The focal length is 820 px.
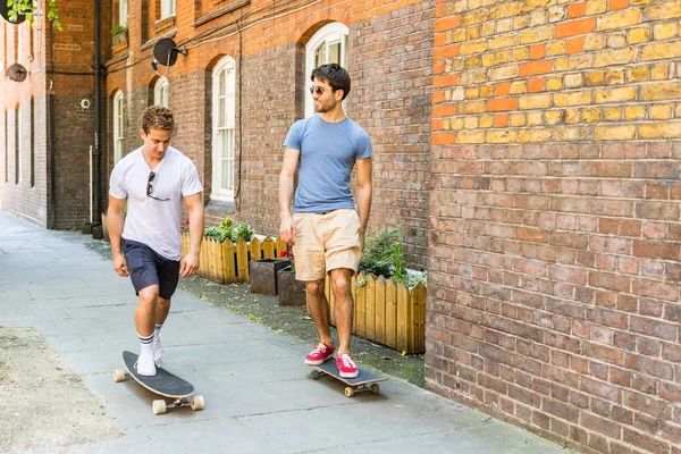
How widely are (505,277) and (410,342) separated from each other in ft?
6.64

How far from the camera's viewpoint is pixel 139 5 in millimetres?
17484

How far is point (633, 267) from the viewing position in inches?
155

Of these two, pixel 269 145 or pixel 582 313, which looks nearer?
pixel 582 313

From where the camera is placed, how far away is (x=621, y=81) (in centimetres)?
399

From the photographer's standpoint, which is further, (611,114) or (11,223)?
(11,223)

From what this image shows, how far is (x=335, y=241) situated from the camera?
544cm

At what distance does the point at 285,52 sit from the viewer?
11016 millimetres

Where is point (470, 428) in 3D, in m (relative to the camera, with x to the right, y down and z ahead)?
(0.74, 1.15, 4.67)

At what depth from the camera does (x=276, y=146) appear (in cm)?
1134

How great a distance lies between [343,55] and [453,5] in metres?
4.78

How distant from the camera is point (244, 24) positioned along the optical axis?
12.3 m

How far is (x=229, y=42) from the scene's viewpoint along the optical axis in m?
12.8

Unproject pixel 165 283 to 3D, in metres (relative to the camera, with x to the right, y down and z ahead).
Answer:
(-1.16, 0.37, 5.41)

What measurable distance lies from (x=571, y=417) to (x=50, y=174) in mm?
18132

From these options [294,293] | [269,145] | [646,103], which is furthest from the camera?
[269,145]

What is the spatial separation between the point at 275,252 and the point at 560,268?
6.51m

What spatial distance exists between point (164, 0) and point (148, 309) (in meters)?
12.8

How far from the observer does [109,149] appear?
2061cm

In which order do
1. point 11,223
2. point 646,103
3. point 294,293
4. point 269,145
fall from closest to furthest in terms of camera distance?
point 646,103 < point 294,293 < point 269,145 < point 11,223

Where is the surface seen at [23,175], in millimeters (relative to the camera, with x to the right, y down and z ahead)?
(-9098, -1481, 23516)

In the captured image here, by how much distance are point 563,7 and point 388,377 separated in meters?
2.81

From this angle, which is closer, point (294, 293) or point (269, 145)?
point (294, 293)
